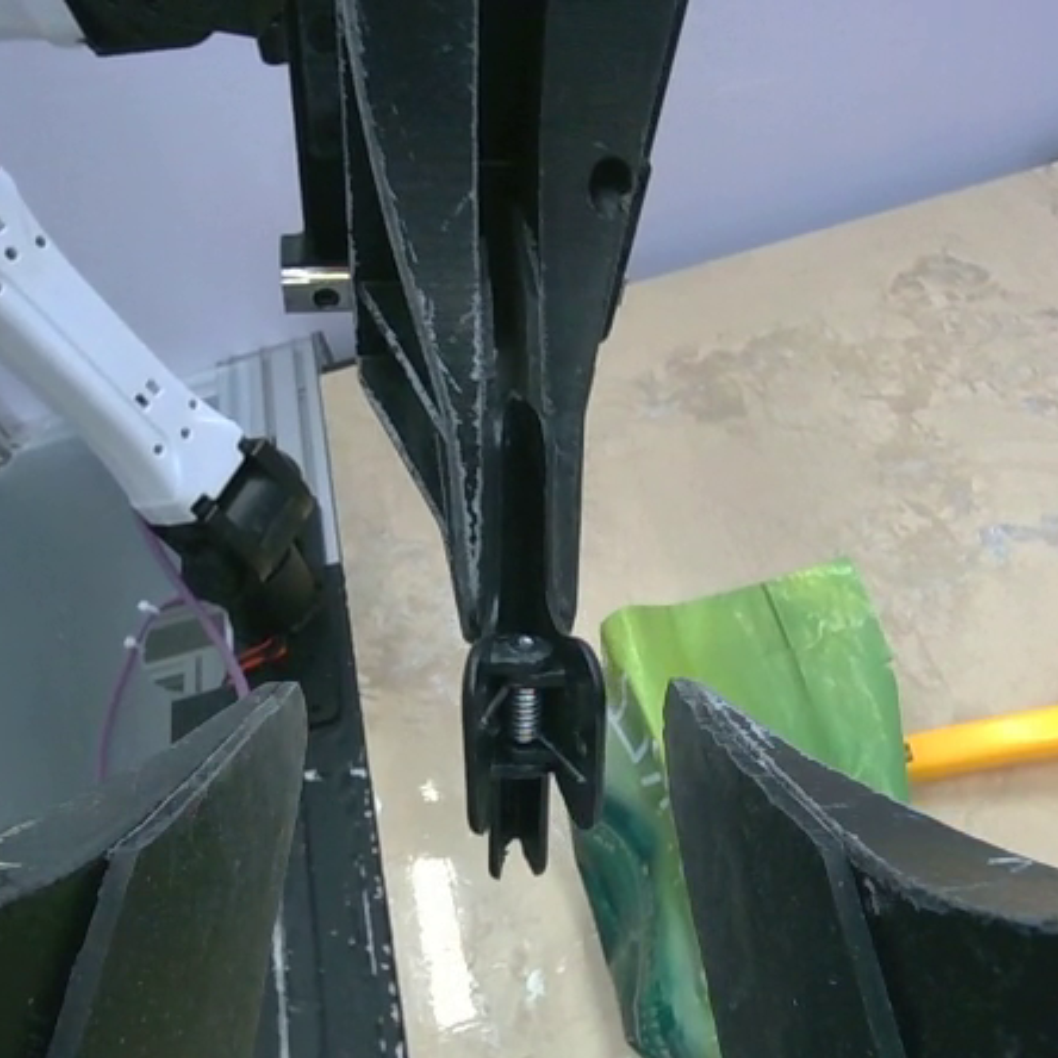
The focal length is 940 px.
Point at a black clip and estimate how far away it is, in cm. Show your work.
Position in the image: (534, 696)
Endpoints: (465, 756), (601, 756)
Span in pixels = 601 - 465 = 136 px
Real span ≈ 2.3 cm
Depth = focal length * real span / span in pixels = 940 * 2.3 / 136 = 15.9 cm
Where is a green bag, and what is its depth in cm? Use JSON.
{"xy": [789, 649], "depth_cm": 37.4}
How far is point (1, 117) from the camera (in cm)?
64.2
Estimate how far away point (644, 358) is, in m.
0.75
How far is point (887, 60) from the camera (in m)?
0.73
